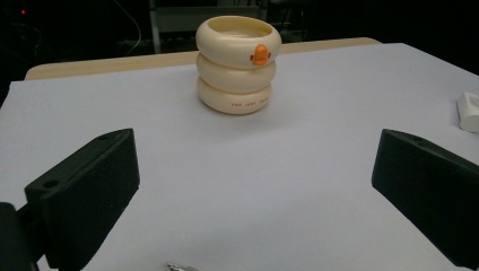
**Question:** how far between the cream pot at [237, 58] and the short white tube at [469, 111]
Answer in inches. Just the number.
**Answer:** 13.6

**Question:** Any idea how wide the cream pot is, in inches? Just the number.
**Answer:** 3.7

